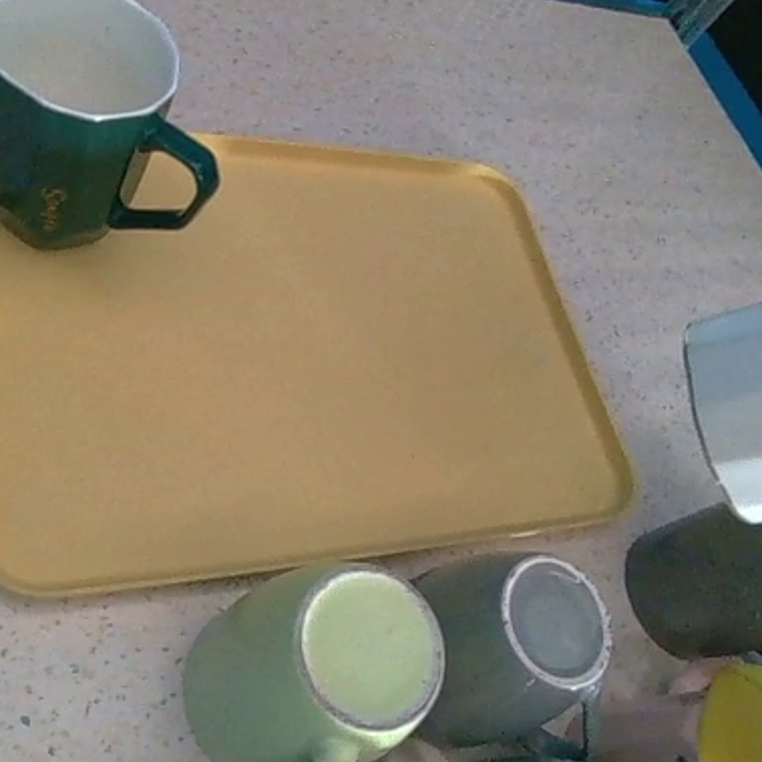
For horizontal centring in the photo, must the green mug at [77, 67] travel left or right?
right
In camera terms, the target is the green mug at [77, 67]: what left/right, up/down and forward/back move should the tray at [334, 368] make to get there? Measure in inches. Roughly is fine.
left by 5 in; up by 5 in; back by 4 in
